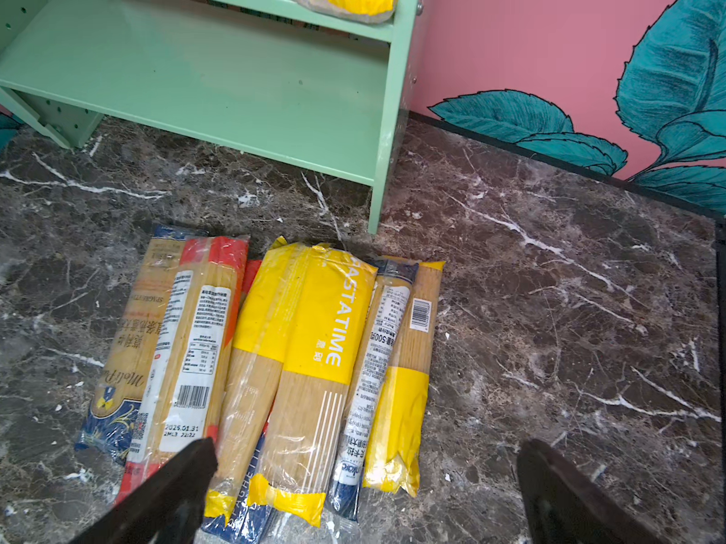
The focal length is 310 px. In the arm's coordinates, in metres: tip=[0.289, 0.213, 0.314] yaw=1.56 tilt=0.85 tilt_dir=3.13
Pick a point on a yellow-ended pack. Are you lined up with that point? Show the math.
Yellow-ended pack: pixel (397, 429)
Spot straight below the gripper: (360, 426)
Offset right in the picture ≈ 0.041 m
Offset up in the picture ≈ -0.004 m
Picture right, in the arm's axes = (cos(yaw), sin(yaw)) = (cos(1.56), sin(1.56)) = (0.011, 1.000)
Picture up, in the arm's axes = (-sin(yaw), cos(yaw)) = (-1.000, 0.011)
Move = offset right × picture right + offset up × picture up = 0.041 × (0.011, 1.000) + (-0.004) × (-1.000, 0.011) = (0.004, 0.041) m
Goal = tip + move = (0.289, 0.213) + (0.004, 0.041) = (0.293, 0.254) m
Distance to move = √(0.004² + 0.041²) = 0.041 m
Lined up (within 0.02 m)? 0.041 ≥ 0.02, so no
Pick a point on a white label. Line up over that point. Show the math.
White label: pixel (185, 422)
Spot straight below the gripper: (360, 426)
Offset right in the picture ≈ -0.175 m
Offset up in the picture ≈ 0.006 m
Picture right, in the arm's axes = (cos(yaw), sin(yaw)) = (cos(1.56), sin(1.56)) = (0.011, 1.000)
Picture up, in the arm's axes = (-sin(yaw), cos(yaw)) = (-1.000, 0.011)
Move = offset right × picture right + offset up × picture up = -0.175 × (0.011, 1.000) + 0.006 × (-1.000, 0.011) = (-0.008, -0.175) m
Goal = tip + move = (0.289, 0.213) + (-0.008, -0.175) = (0.281, 0.038) m
Distance to move = √((-0.008)² + (-0.175)²) = 0.175 m
Lined up already (within 0.02 m)? 0.175 ≥ 0.02, so no
